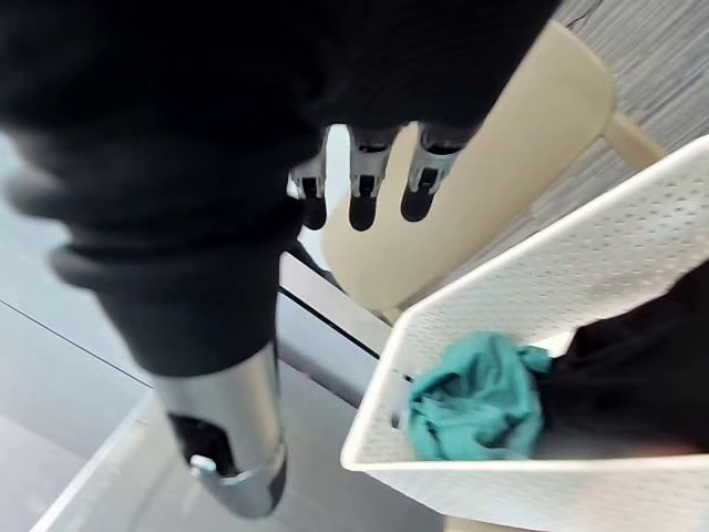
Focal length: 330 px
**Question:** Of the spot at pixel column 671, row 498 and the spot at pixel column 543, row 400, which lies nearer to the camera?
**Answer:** The spot at pixel column 671, row 498

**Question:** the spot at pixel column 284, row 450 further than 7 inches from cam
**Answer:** No

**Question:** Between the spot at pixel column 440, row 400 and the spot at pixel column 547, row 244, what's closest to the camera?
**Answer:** The spot at pixel column 547, row 244

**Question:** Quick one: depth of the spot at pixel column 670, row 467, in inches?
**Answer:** 5.6 inches

